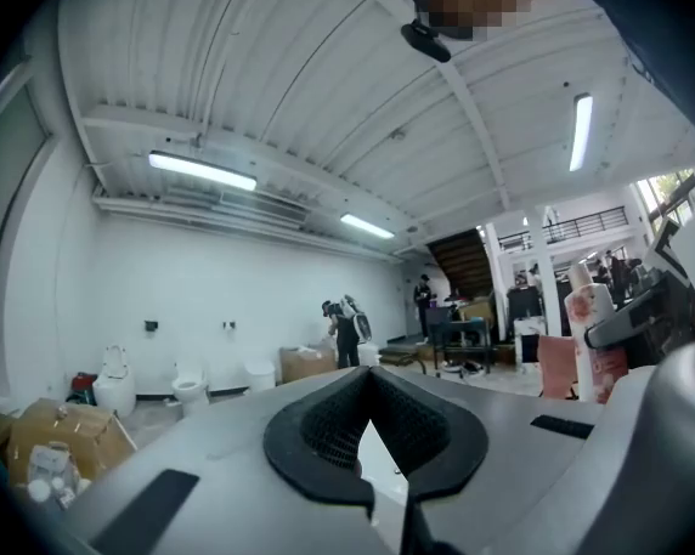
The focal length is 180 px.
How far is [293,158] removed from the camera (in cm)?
182.7

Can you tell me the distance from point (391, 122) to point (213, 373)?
3.812 meters

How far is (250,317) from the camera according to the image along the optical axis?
8.998ft

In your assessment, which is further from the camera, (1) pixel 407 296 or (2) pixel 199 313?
(1) pixel 407 296

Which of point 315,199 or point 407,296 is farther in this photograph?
point 407,296

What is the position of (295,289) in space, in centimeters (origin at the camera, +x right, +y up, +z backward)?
(-95.3, -22.3, -334.3)

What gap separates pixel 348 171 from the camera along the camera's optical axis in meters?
2.134

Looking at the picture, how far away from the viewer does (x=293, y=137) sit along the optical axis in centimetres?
159.9

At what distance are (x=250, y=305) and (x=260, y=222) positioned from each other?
1302mm

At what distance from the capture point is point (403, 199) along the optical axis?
2.727 meters

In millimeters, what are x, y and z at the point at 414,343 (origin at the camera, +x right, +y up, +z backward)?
(1605, -1591, -4091)

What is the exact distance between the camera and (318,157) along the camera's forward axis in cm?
188.7

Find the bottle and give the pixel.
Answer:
(593, 321)

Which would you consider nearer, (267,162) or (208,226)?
(267,162)

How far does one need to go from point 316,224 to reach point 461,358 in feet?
12.279

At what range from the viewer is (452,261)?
420.0cm

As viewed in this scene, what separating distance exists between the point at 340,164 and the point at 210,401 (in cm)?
353.6

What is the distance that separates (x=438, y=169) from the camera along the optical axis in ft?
6.609
